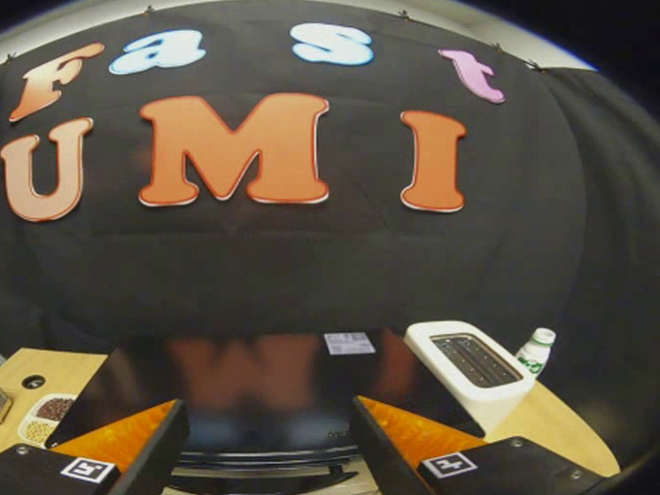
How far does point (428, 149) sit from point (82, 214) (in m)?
0.872

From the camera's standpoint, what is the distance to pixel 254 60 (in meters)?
0.636

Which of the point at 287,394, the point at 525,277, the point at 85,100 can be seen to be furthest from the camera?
the point at 525,277

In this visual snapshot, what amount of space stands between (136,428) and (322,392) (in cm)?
20.9

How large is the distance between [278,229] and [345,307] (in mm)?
273

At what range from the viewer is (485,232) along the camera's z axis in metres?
0.817

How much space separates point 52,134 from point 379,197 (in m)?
0.864

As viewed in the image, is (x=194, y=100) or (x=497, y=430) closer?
(x=497, y=430)

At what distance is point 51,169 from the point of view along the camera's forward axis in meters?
0.561

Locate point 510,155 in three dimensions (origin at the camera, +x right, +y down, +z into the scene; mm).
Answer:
(551, -335, 806)

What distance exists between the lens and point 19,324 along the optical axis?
58.5 cm

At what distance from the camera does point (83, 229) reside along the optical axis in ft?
1.996

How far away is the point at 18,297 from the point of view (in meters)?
0.578

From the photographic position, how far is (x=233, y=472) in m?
0.168

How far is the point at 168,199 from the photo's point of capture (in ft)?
2.112

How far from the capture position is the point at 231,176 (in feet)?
2.178

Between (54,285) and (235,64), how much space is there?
0.809m

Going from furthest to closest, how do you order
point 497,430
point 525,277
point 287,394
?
point 525,277 > point 497,430 > point 287,394

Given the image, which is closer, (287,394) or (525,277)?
(287,394)

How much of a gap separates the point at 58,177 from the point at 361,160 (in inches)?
29.63

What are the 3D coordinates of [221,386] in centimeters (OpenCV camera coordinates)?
(-10.1, 15.3, 26.4)

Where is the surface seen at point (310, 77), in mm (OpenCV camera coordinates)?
(-21, -475, 667)

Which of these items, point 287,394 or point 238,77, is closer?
point 287,394
